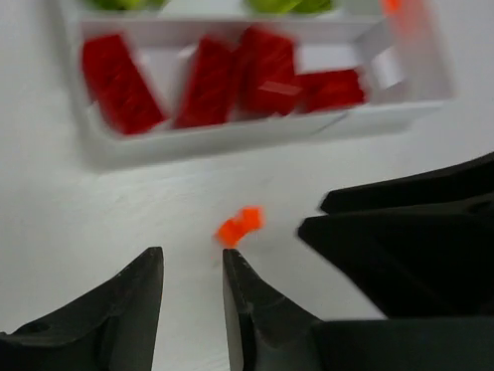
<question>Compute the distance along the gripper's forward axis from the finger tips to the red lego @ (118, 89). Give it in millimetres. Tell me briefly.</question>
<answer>About 127 mm, forward only.</answer>
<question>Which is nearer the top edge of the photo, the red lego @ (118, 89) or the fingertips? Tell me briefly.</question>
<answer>The red lego @ (118, 89) is closer to the top edge than the fingertips.</answer>
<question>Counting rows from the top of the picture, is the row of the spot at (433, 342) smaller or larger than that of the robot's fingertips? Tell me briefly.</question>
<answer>The row number is larger for the spot at (433, 342).</answer>
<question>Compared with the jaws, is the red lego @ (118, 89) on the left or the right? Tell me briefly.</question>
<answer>My answer: left.</answer>
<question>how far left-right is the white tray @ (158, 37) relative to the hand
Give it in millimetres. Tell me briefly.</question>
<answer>Best guess: 31 mm to the left.</answer>
